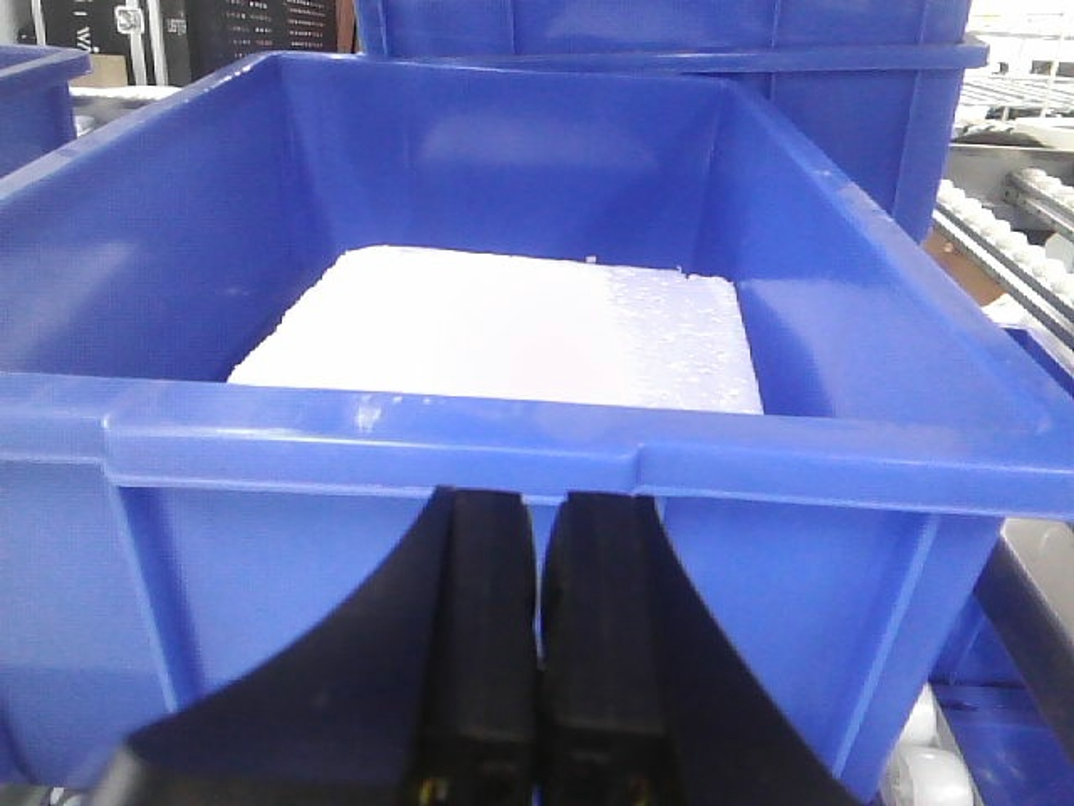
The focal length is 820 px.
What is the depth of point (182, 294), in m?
0.432
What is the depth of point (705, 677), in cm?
8.1
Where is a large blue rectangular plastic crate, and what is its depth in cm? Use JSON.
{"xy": [188, 516], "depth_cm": 21.3}
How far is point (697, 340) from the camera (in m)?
0.435
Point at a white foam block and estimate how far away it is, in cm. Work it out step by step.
Location: (400, 318)
Endpoints: (288, 313), (745, 339)
Size in pixels = √((745 − 288)² + (339 − 313)²) = 458 px
Actual size ≈ 24.5 cm
Depth = focal length × actual size / size in pixels = 820 × 24.5 / 458 = 43.9 cm
